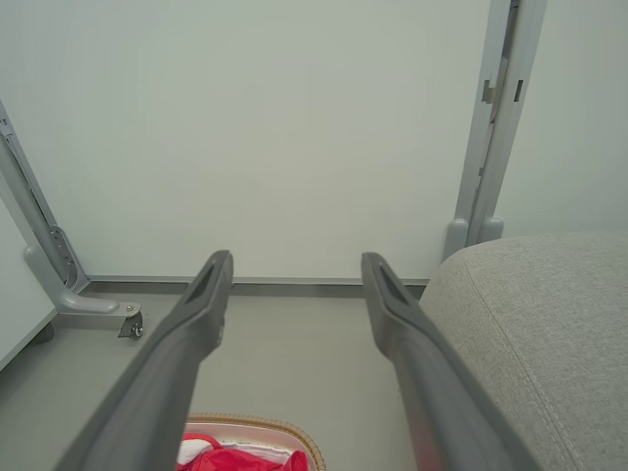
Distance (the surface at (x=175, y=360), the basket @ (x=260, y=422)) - 42.3 cm.
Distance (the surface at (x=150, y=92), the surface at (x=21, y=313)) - 56.4 cm.
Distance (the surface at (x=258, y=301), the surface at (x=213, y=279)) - 79.4 cm.
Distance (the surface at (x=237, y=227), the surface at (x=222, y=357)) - 29.6 cm.
